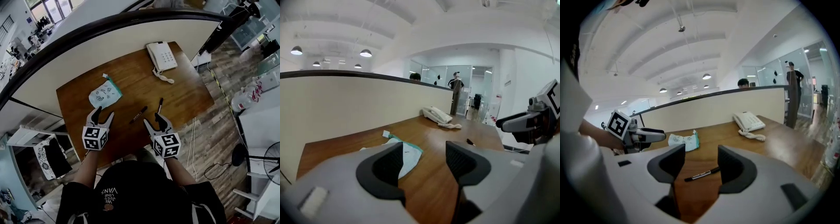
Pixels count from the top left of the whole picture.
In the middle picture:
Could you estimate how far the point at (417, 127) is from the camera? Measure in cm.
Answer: around 46.4 centimeters
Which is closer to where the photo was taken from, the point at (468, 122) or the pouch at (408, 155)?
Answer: the pouch at (408, 155)
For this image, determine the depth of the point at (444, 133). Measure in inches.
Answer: around 16.3 inches
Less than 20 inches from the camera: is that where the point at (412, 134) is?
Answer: yep
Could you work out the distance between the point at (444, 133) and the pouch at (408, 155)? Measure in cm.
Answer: around 24.8 centimeters
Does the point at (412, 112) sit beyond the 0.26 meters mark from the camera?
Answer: yep
